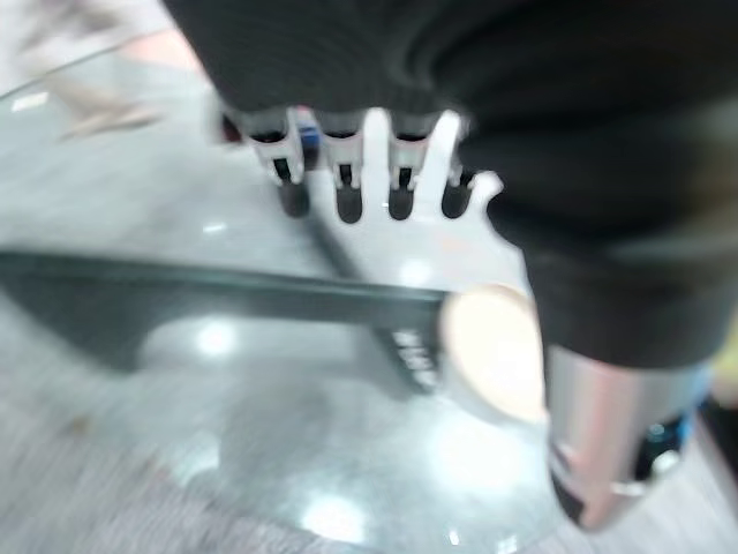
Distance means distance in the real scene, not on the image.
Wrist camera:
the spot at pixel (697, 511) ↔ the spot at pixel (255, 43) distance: 1469 mm
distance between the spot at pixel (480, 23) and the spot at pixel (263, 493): 750 mm
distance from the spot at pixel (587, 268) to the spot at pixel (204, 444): 748 mm
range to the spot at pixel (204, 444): 656 mm
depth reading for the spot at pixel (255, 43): 53 mm
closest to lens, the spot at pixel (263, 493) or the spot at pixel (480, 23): The spot at pixel (480, 23)
